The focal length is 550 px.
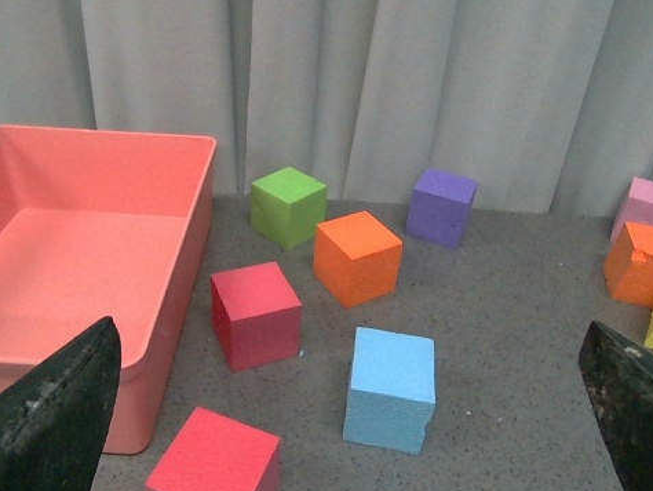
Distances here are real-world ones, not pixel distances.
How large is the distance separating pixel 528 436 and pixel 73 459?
415mm

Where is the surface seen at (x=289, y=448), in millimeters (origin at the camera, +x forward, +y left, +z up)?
(400, 27, -148)

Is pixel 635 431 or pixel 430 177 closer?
pixel 635 431

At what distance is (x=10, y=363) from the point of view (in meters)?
0.314

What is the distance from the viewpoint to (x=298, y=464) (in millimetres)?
390

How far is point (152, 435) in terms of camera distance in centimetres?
39.4

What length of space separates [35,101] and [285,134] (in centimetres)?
30.0

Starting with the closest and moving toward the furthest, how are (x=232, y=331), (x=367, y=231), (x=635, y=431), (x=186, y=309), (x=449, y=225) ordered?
(x=635, y=431) → (x=232, y=331) → (x=186, y=309) → (x=367, y=231) → (x=449, y=225)

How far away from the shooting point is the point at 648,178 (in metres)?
0.692

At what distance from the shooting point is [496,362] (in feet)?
1.622

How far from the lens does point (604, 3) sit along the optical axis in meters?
0.577

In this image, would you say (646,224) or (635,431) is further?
(646,224)

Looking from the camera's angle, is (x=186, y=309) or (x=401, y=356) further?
(x=186, y=309)

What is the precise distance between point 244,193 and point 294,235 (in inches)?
5.19

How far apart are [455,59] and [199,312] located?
39.6cm

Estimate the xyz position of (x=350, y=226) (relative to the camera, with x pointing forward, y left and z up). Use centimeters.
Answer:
(54.4, -2.3, 1.8)

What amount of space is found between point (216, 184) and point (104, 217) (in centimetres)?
14.3

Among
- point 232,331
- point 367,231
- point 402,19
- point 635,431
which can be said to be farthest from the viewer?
point 402,19

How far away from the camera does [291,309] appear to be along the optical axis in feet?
1.442

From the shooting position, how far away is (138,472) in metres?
0.372

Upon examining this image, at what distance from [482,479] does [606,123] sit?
0.470 m

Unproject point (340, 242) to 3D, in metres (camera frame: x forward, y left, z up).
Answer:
(0.520, -0.013, 0.003)

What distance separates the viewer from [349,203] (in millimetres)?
702
